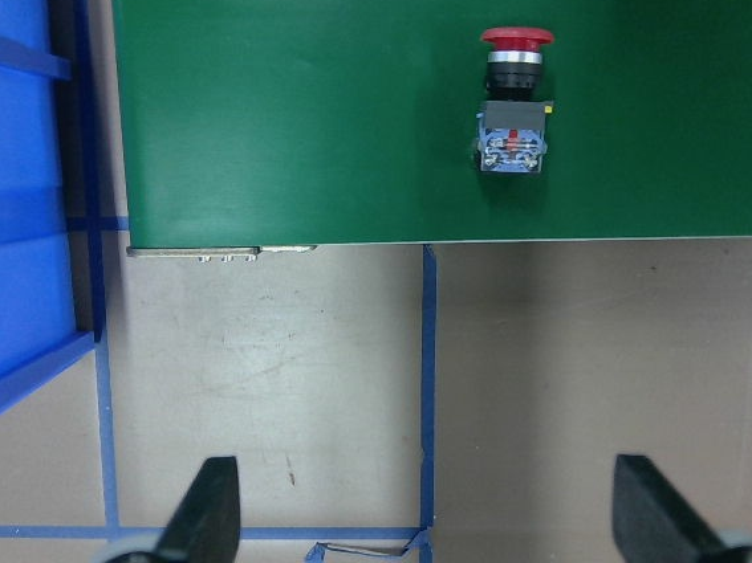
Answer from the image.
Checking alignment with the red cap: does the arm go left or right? right
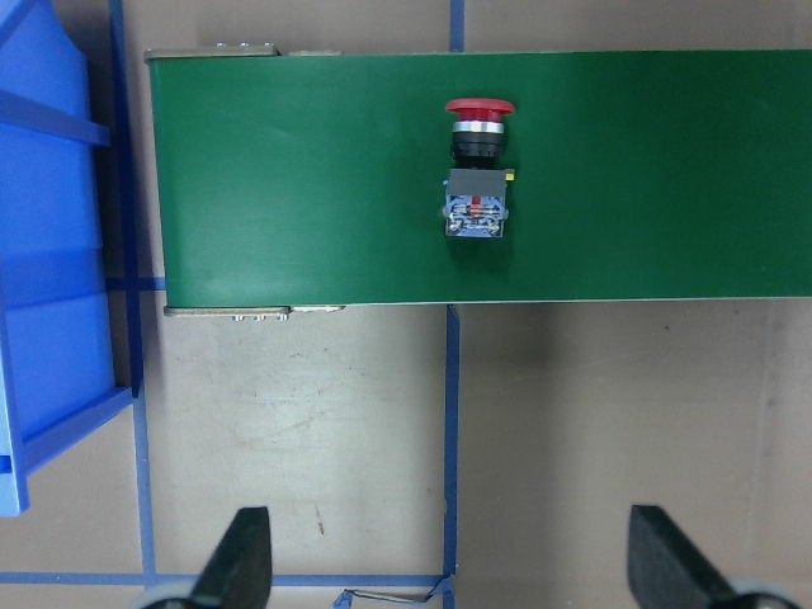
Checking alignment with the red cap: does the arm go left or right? right
